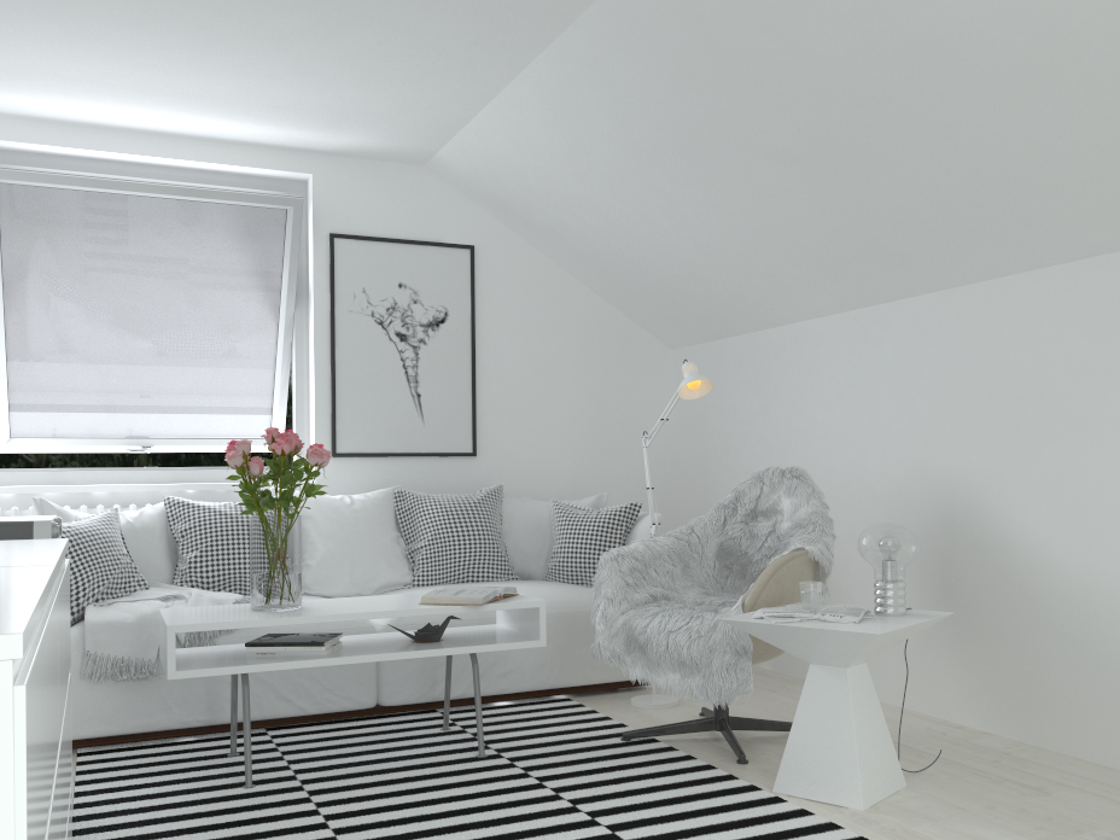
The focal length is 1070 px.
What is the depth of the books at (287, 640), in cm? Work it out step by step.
Opposite edges: (246, 642), (339, 641)
Actual size ≈ 30.9 cm
Size in pixels = √((339 − 246)² + (642 − 641)²) = 93 px
Distance from the camera = focal length × actual size / size in pixels = 1070 × 30.9 / 93 = 355.5 cm
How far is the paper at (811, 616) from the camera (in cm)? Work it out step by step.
Opposite edges: (752, 613), (870, 615)
Actual size ≈ 34.9 cm
Size in pixels = √((870 − 752)² + (615 − 613)²) = 118 px
Distance from the camera = focal length × actual size / size in pixels = 1070 × 34.9 / 118 = 316.5 cm
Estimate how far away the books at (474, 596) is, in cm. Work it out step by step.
Opposite edges: (422, 595), (515, 595)
Actual size ≈ 32.5 cm
Size in pixels = 515 − 422 = 93 px
Distance from the camera = focal length × actual size / size in pixels = 1070 × 32.5 / 93 = 373.9 cm
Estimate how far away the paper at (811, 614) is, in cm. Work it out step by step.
Opposite edges: (755, 611), (871, 614)
Actual size ≈ 34.4 cm
Size in pixels = √((871 − 755)² + (614 − 611)²) = 116 px
Distance from the camera = focal length × actual size / size in pixels = 1070 × 34.4 / 116 = 317.3 cm
